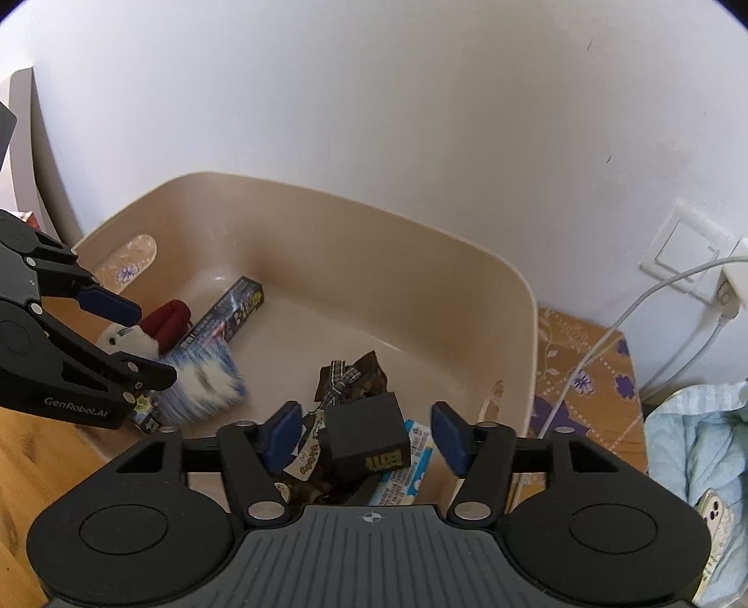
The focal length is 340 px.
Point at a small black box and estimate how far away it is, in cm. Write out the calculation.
Position in the image: (367, 436)
Opposite edges: (329, 446), (405, 427)
Apparent size = √((405 − 329)² + (446 − 427)²) = 78 px
Physical size ≈ 3.9 cm
Depth = focal length × physical size ÷ apparent size = 340 × 3.9 ÷ 78 = 17.0 cm
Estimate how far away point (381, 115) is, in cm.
25.6
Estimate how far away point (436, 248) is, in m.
0.219
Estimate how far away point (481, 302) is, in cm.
22.1
